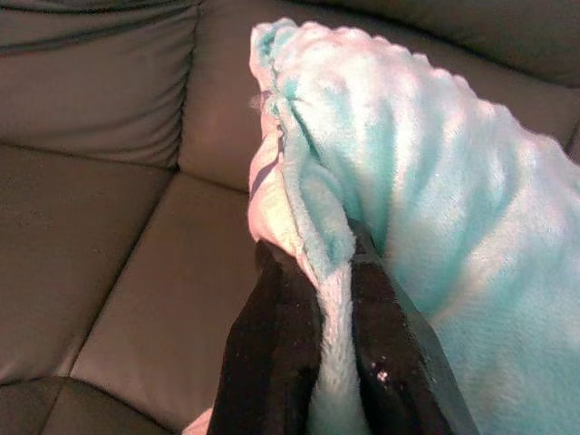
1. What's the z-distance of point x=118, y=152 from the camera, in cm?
about 48.0 centimetres
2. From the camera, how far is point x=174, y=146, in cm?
about 51.6 centimetres
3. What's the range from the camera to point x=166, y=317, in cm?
about 39.7 centimetres
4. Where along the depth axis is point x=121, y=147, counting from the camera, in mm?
about 480 millimetres
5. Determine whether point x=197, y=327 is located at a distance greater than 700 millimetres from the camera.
no
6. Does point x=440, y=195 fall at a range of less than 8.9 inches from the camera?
yes
